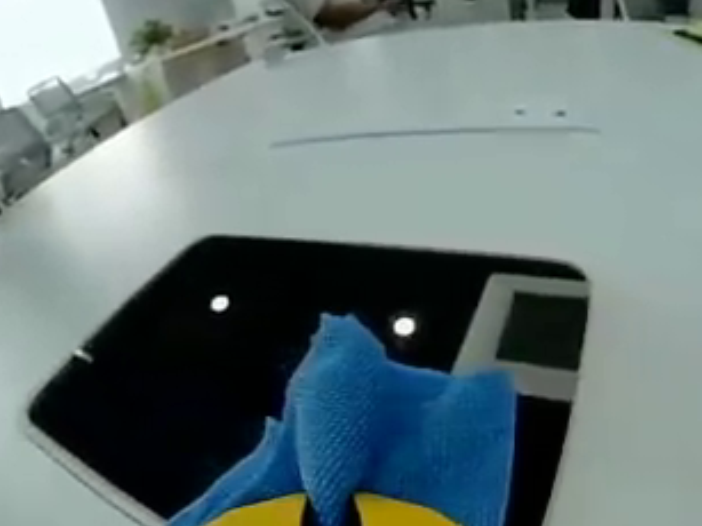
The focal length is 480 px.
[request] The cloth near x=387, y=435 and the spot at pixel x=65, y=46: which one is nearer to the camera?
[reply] the cloth near x=387, y=435
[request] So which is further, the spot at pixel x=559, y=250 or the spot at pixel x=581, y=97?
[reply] the spot at pixel x=581, y=97
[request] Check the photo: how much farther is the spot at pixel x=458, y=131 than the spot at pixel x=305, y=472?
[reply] 25.7 cm
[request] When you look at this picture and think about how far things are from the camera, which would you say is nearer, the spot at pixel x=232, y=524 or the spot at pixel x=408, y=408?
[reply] the spot at pixel x=232, y=524
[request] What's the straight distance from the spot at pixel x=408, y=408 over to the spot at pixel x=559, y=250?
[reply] 12.8 cm
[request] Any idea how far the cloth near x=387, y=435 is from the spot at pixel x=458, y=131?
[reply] 30.0 cm
